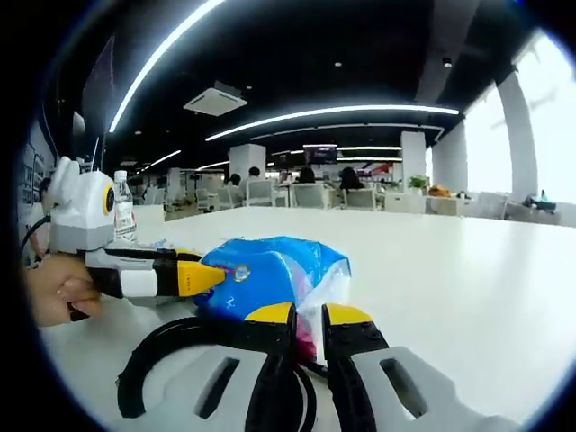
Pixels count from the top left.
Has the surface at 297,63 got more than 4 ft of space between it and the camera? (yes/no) yes
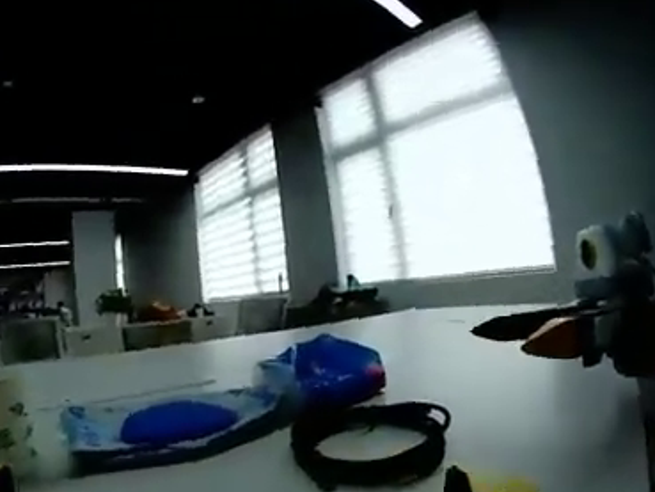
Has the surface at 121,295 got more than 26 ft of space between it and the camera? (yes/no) no
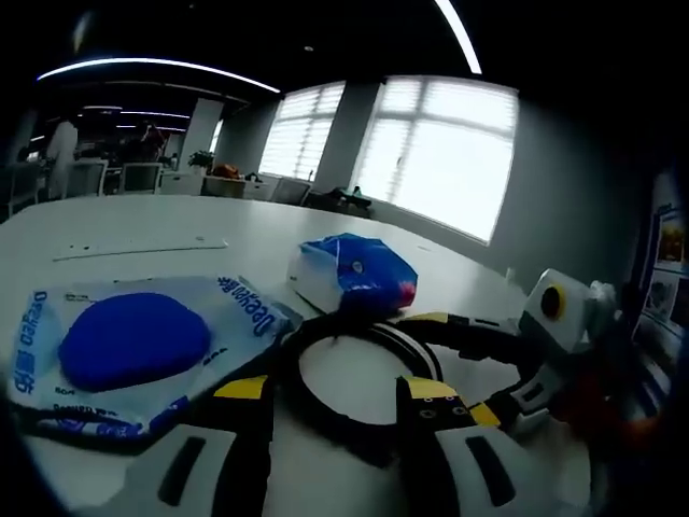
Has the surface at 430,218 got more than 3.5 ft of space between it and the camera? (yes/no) yes
